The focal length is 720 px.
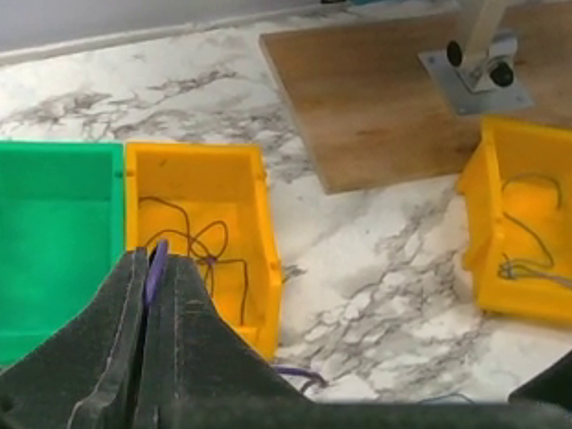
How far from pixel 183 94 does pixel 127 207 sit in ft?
0.743

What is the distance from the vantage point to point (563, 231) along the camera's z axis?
74.6 centimetres

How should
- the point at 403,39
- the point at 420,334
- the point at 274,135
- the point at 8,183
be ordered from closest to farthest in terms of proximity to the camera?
the point at 8,183 → the point at 420,334 → the point at 274,135 → the point at 403,39

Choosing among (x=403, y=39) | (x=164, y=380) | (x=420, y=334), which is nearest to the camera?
(x=164, y=380)

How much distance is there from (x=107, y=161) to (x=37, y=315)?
0.145 meters

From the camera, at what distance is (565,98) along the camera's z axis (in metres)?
0.852

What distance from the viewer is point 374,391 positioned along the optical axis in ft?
2.030

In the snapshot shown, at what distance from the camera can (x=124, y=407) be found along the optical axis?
0.077 meters

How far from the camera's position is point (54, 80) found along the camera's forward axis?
743mm

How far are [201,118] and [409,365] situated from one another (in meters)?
0.319

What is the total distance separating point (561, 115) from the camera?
835mm

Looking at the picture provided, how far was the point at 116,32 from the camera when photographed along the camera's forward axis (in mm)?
801

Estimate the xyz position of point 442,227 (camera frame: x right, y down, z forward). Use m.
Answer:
(0.149, 0.012, 0.729)

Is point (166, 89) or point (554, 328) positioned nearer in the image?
point (554, 328)

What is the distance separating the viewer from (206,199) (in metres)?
0.679

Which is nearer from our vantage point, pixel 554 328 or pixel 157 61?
pixel 554 328

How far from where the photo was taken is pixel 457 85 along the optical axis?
2.708 ft

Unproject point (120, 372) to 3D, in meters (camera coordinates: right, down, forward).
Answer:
(-0.019, 0.018, 0.083)

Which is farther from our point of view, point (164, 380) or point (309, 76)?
point (309, 76)

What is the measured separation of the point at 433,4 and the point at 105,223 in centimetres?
51.4

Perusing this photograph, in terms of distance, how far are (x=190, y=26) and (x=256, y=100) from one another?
134 millimetres

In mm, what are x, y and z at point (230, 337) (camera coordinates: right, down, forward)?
(-8, 17, 98)

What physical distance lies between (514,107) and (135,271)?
759 mm
